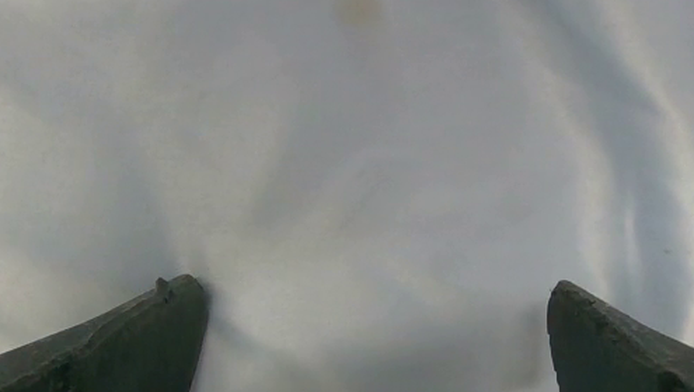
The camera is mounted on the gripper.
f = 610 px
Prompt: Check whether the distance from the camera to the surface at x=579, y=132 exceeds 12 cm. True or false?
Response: true

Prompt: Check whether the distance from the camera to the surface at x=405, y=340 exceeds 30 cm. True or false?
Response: false

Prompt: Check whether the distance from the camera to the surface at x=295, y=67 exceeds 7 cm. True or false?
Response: true

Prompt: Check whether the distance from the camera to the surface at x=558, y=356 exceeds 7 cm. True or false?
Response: true

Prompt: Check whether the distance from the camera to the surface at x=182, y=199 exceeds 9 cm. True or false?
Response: true

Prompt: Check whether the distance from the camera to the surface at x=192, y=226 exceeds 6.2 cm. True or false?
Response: true

